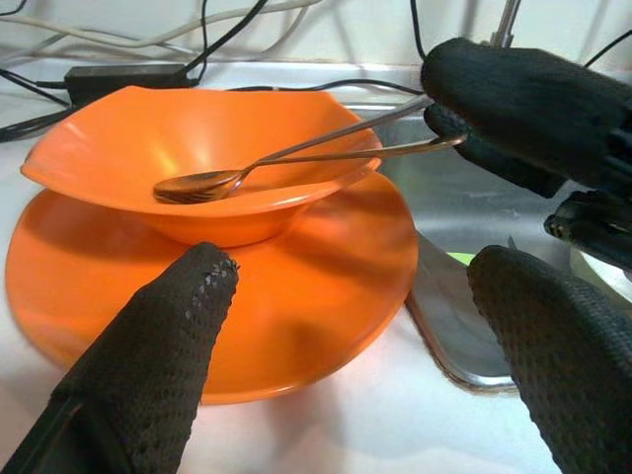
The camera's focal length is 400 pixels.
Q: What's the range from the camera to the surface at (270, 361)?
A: About 16.1 cm from the camera.
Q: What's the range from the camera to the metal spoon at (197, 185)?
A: About 25.5 cm from the camera.
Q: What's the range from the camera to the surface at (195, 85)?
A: About 49.7 cm from the camera.
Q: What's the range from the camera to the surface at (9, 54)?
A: About 47.3 cm from the camera.
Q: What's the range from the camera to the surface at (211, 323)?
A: About 8.6 cm from the camera.
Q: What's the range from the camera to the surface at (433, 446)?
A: About 15.0 cm from the camera.
